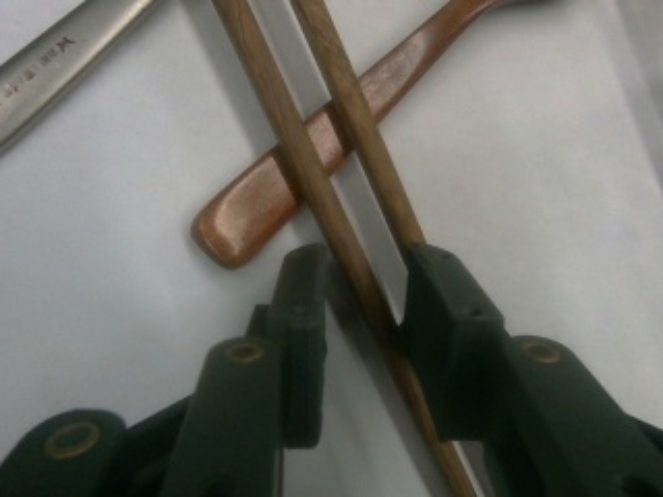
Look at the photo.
The camera sees point (328, 446) at a depth of 108mm.
Of the brown chopsticks at (328, 203) and point (632, 342), the one in front from the camera's view is the brown chopsticks at (328, 203).
Seen from the camera, of point (514, 187) and point (102, 406) the further one is point (514, 187).
Comparing point (606, 32) and point (168, 148), the smaller distance from the camera belongs to point (168, 148).
Point (239, 315) sits 106mm from the camera.
